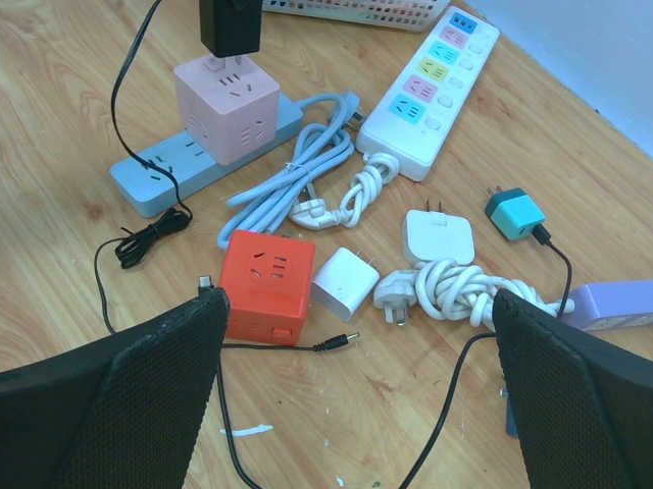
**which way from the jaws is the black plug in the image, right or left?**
left

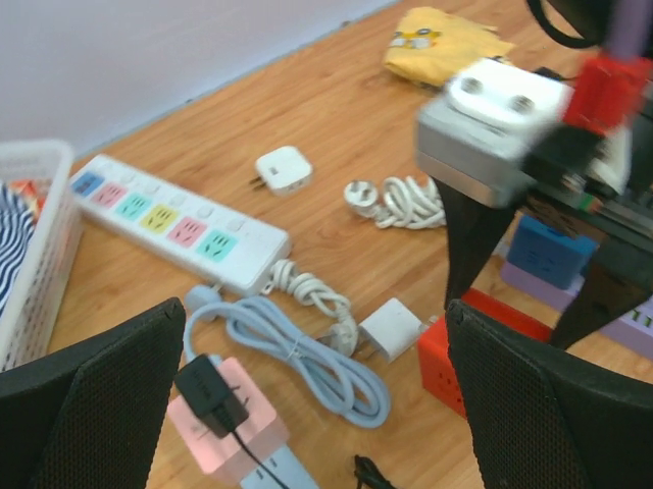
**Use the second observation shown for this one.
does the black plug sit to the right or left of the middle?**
left

